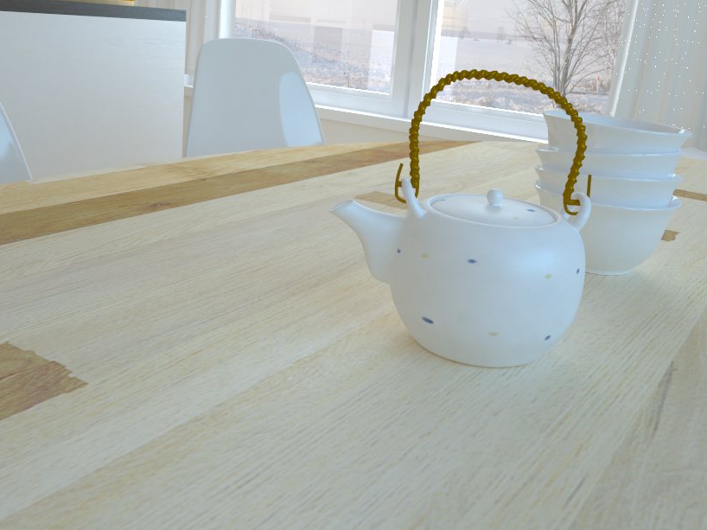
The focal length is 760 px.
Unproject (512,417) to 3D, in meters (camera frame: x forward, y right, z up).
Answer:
(0.50, 0.10, -0.10)

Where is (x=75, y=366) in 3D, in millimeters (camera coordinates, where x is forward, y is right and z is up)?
(518, -186, -67)

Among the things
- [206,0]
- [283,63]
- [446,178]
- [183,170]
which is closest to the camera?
[183,170]

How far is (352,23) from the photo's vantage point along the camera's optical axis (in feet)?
11.7

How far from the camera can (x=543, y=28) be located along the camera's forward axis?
308 centimetres

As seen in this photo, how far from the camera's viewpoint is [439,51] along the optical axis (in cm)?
335

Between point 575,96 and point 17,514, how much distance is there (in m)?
3.02

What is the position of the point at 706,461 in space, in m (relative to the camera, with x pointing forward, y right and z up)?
(0.47, 0.21, -0.12)

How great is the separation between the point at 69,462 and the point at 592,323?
1.45 feet

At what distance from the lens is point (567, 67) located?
3.07 m

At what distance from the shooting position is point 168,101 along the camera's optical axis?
2674 mm

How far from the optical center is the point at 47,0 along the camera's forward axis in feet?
7.16

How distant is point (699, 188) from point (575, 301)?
35.9 inches

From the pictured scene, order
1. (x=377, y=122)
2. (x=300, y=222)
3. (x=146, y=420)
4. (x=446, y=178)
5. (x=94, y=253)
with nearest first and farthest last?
1. (x=146, y=420)
2. (x=94, y=253)
3. (x=300, y=222)
4. (x=446, y=178)
5. (x=377, y=122)

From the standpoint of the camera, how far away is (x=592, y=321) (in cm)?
68

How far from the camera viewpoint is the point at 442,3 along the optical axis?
10.8 ft

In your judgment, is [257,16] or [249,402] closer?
[249,402]

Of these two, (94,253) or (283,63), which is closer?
(94,253)

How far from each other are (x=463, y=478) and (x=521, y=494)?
3 centimetres

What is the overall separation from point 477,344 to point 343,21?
3278mm

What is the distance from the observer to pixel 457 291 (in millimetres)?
530

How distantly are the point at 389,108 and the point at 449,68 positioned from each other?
345 millimetres

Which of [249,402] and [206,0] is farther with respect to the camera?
[206,0]
